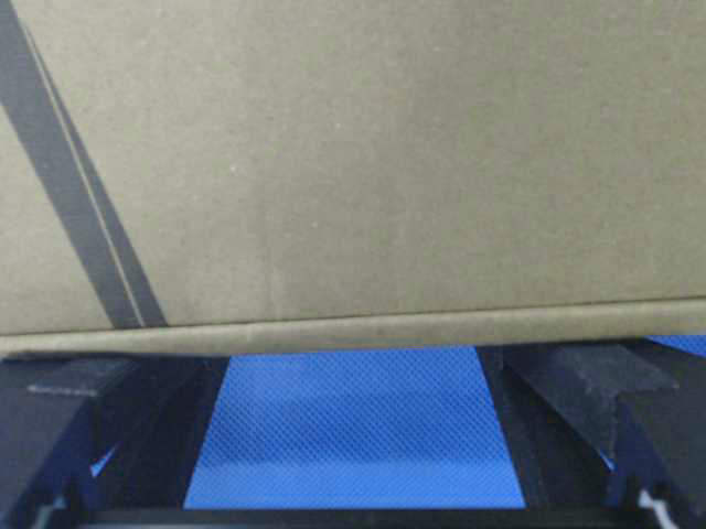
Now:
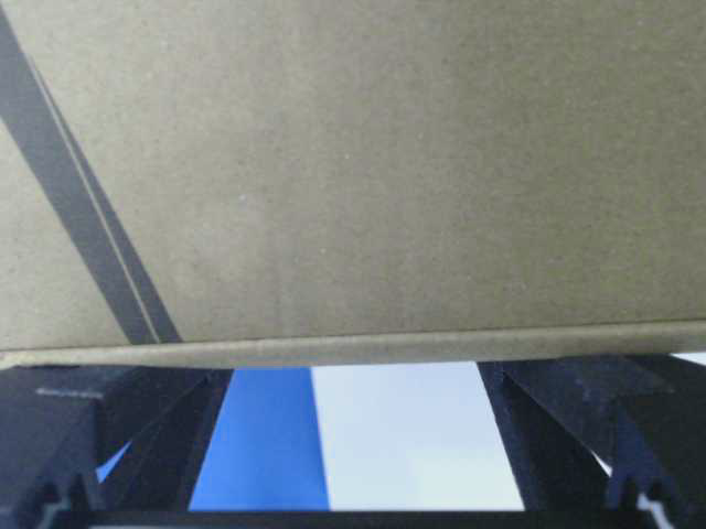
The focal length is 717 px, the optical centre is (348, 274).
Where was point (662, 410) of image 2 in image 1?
on the gripper
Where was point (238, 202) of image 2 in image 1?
moved
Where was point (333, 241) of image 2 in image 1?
moved
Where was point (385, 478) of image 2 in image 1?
out of view
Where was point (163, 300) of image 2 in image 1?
moved
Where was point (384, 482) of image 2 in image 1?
out of view
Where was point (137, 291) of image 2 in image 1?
moved
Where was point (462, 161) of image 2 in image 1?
moved
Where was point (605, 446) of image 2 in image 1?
on the gripper
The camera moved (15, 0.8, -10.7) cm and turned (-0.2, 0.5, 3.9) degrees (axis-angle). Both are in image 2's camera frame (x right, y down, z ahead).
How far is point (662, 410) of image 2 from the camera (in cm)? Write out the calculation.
In image 1: it moves with the camera, so can't triangulate
Depth ≈ 8.9 cm
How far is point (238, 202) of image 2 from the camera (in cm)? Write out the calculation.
In image 1: it moved, so can't triangulate
Depth ≈ 9.6 cm
